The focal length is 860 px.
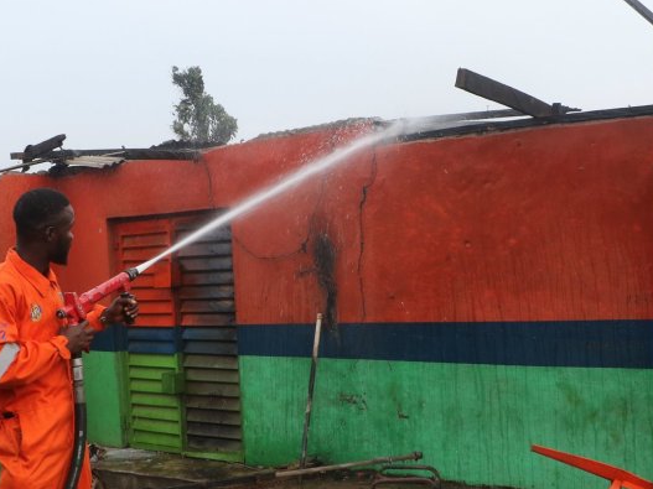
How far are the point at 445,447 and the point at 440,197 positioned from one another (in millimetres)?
1944

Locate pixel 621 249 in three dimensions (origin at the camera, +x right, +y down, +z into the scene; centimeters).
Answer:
(201, 4, 603)

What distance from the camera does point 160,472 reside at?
7486mm

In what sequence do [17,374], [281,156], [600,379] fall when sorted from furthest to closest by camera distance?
[281,156] → [600,379] → [17,374]

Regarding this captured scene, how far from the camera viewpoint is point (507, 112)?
21.7 feet

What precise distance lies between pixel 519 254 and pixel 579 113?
1084 millimetres

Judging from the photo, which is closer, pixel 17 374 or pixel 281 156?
pixel 17 374

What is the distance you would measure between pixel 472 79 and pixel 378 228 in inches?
71.4

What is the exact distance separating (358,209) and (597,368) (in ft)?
7.30

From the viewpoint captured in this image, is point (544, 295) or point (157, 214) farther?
point (157, 214)

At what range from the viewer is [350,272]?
7.17 metres

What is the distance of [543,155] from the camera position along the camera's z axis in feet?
20.7

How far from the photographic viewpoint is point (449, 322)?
674cm

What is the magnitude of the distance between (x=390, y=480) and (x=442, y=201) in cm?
268

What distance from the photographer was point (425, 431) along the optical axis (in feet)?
22.4

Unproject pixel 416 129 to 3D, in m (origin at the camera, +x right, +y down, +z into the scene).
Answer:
(0.72, -0.92, 6.94)

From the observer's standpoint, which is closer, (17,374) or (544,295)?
(17,374)

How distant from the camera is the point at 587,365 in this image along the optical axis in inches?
243

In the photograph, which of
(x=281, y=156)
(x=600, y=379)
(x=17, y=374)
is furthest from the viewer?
(x=281, y=156)

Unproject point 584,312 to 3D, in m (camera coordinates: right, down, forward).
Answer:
(1.81, 0.48, 6.18)

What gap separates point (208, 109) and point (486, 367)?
21.3m

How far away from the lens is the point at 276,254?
7471 millimetres

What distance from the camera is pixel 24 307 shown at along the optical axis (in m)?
3.60
